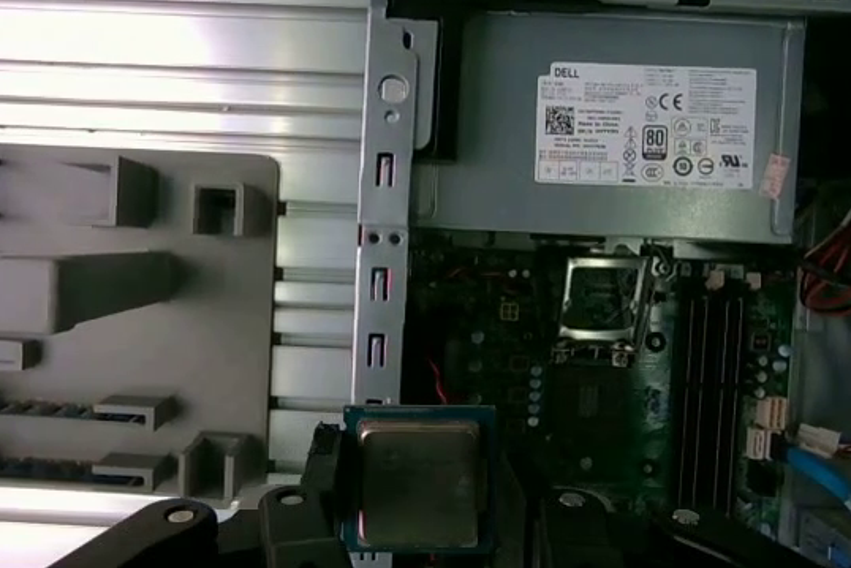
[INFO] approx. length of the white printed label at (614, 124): 78 millimetres
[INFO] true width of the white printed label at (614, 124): 42 millimetres
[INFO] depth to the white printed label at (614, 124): 223 millimetres
